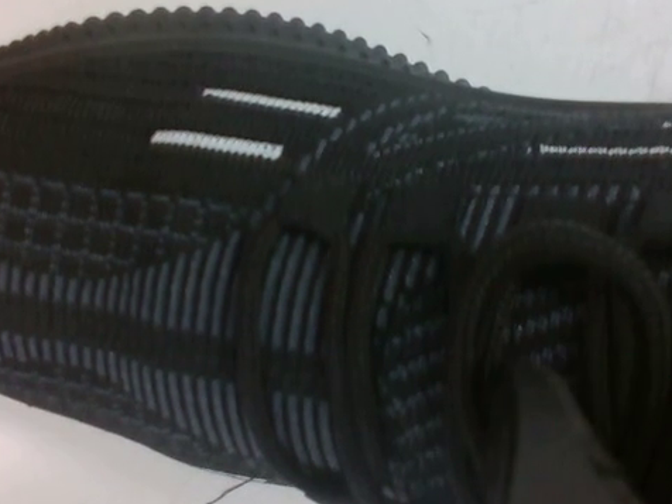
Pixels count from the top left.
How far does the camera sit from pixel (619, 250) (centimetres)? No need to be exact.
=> 12 cm
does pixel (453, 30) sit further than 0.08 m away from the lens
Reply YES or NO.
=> YES
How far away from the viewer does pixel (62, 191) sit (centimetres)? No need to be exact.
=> 15 cm
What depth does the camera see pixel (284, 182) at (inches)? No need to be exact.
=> 5 in
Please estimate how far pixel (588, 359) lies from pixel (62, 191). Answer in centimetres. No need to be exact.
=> 9 cm
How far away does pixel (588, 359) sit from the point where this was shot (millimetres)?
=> 121 mm
